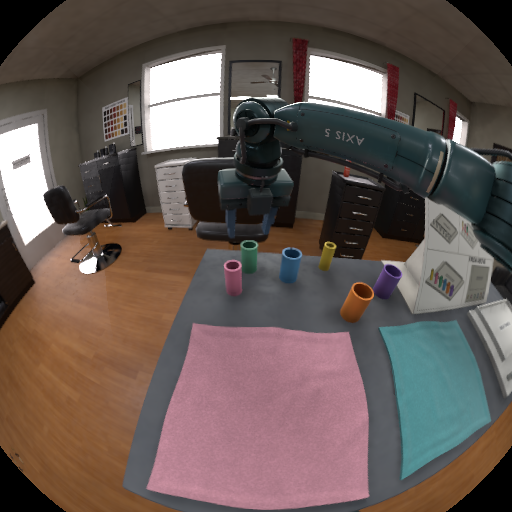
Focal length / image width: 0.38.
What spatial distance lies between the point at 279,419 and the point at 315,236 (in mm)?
2115

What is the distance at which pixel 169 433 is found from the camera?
0.145 m

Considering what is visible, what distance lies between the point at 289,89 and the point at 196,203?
6.095 feet

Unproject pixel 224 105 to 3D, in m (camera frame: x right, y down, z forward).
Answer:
(-0.368, -1.760, 1.746)

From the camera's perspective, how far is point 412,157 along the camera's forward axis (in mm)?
108

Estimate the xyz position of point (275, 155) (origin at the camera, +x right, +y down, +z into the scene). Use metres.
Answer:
(0.026, -0.135, 0.233)

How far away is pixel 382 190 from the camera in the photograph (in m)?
1.197

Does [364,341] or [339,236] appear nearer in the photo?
[364,341]

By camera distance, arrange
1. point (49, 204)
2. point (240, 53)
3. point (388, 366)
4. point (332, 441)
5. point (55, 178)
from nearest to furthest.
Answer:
1. point (332, 441)
2. point (388, 366)
3. point (49, 204)
4. point (240, 53)
5. point (55, 178)

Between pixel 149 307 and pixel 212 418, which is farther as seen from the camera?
pixel 149 307

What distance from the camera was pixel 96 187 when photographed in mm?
1969

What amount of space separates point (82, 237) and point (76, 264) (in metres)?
0.799

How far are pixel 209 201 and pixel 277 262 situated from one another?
665 millimetres

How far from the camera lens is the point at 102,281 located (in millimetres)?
1385

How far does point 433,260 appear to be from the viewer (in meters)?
0.284

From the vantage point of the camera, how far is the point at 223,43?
4.014 ft

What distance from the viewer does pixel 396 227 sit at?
202.6 centimetres

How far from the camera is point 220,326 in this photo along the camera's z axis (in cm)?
29.6

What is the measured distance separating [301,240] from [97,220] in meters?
2.118

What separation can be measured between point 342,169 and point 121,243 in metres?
2.871

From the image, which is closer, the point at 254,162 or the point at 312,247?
the point at 254,162

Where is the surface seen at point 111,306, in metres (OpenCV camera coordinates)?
(-1.139, 0.398, 1.180)

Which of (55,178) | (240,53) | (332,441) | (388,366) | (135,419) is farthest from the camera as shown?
(55,178)
